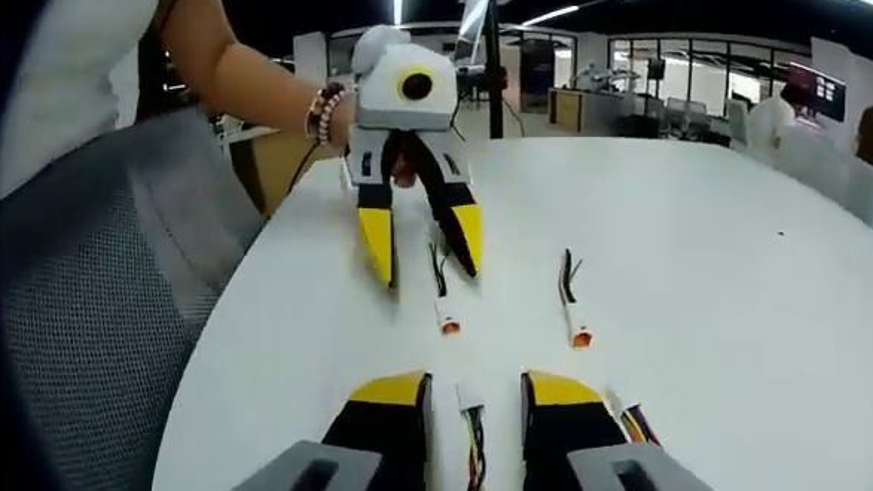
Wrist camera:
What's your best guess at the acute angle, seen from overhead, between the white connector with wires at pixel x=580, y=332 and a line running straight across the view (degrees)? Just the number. 72
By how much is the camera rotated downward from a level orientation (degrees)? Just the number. 30
